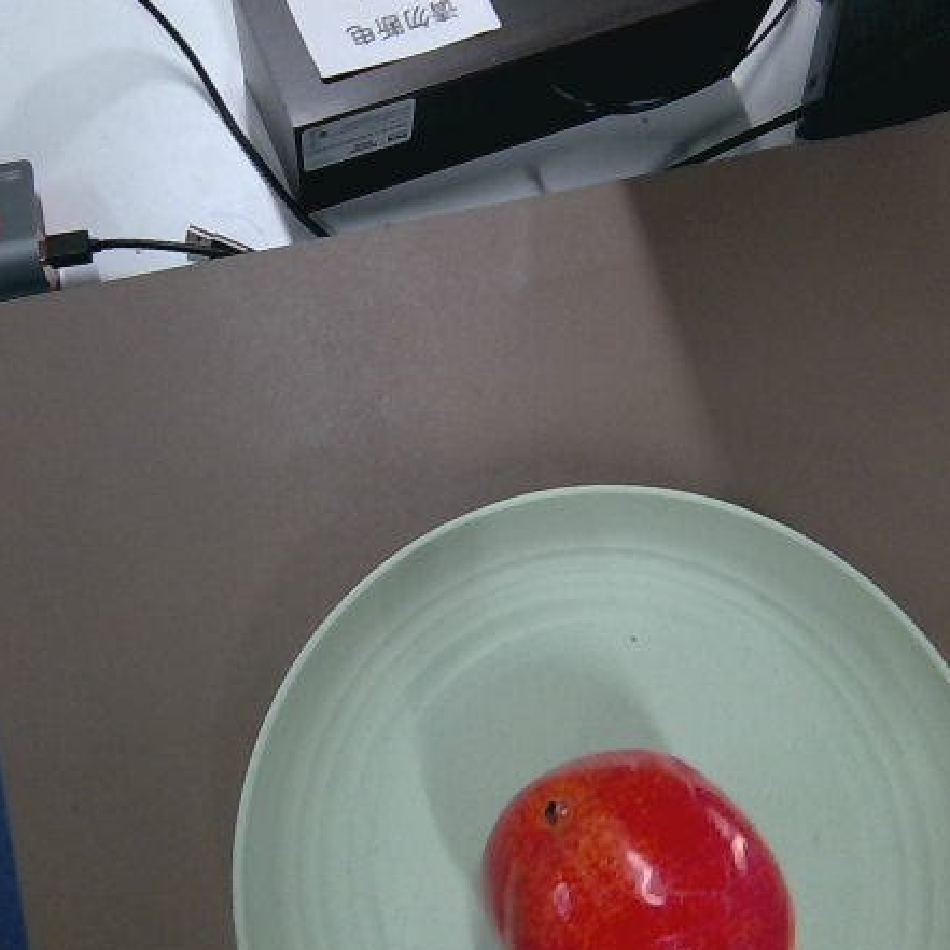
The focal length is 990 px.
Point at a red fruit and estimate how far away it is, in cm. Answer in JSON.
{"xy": [636, 895], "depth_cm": 23.4}
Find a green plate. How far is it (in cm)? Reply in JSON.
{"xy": [550, 630], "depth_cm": 32.1}
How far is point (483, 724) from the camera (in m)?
0.315
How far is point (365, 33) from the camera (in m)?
0.390
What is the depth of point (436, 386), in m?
0.342
